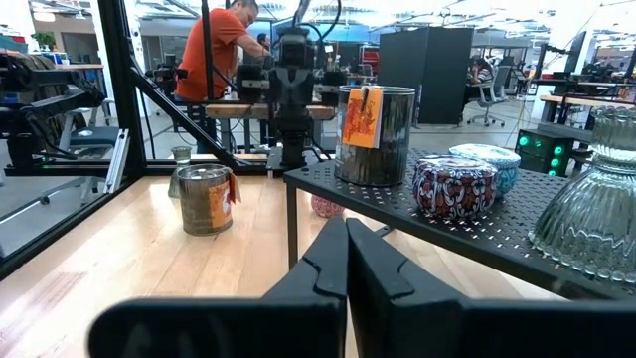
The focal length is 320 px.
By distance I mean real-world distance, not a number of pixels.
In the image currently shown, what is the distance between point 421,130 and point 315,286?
4836 mm

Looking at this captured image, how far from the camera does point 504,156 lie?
0.935 ft

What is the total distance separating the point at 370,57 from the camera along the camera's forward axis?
4470 millimetres

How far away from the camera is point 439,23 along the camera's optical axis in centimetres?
424.6

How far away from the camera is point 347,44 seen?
165.45 inches

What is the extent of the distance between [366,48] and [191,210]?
4.419 meters

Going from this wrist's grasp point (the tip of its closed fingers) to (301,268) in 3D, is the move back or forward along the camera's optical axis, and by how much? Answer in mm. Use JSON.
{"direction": "back", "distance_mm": 40}

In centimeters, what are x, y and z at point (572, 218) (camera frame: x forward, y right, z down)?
(20.3, 16.3, 2.5)

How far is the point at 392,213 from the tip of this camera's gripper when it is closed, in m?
0.164

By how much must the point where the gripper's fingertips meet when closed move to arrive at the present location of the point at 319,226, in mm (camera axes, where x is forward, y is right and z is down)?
(420, -6, 60)

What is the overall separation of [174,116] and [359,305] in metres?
0.716

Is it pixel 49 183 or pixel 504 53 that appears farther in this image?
pixel 504 53

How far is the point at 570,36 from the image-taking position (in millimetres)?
3757

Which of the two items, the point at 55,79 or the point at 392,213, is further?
the point at 55,79

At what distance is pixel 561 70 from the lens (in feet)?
12.336

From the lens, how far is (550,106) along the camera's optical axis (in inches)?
140.40

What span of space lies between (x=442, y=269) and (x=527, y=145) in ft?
11.920

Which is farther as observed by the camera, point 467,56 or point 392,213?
point 467,56

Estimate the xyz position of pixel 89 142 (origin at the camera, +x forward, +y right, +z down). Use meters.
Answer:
(2.093, -1.485, -0.232)

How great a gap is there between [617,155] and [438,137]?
426.2 cm

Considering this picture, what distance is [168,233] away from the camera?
495mm

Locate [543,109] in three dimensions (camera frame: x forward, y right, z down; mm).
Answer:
(3727, 2639, -795)

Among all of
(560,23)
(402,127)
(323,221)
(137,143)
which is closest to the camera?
(402,127)

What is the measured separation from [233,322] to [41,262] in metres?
0.530

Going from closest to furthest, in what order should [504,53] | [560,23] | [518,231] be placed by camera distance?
[518,231] < [560,23] < [504,53]

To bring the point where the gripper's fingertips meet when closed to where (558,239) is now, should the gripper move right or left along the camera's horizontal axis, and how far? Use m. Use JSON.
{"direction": "right", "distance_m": 0.145}

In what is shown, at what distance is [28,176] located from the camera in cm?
73.5
